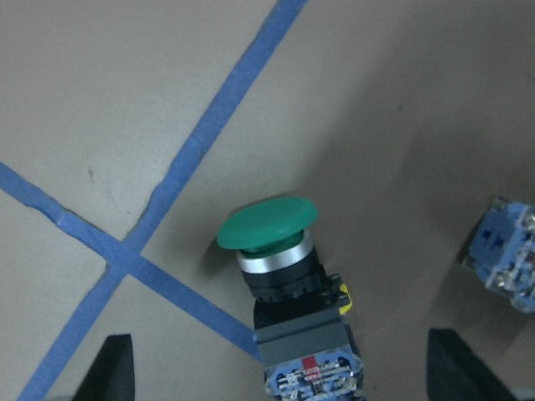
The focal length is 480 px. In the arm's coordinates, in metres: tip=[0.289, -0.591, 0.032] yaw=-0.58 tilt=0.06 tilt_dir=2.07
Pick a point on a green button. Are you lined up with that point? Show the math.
Green button: pixel (267, 228)
Where the gripper would land: (275, 323)
Gap right in the image ≈ -0.002 m
Gap up in the image ≈ 0.037 m
Image right, in the arm's axes = (cos(yaw), sin(yaw)) = (cos(-0.58), sin(-0.58)) = (0.836, -0.548)
Image up, in the arm's axes = (-sin(yaw), cos(yaw)) = (0.548, 0.836)
Move = gap right × image right + gap up × image up = -0.002 × (0.836, -0.548) + 0.037 × (0.548, 0.836) = (0.019, 0.032) m
New position = tip + move = (0.289, -0.591) + (0.019, 0.032) = (0.308, -0.559) m
Distance to move = √(0.019² + 0.032²) = 0.037 m
Lined up (within 0.02 m)? 0.037 ≥ 0.02, so no
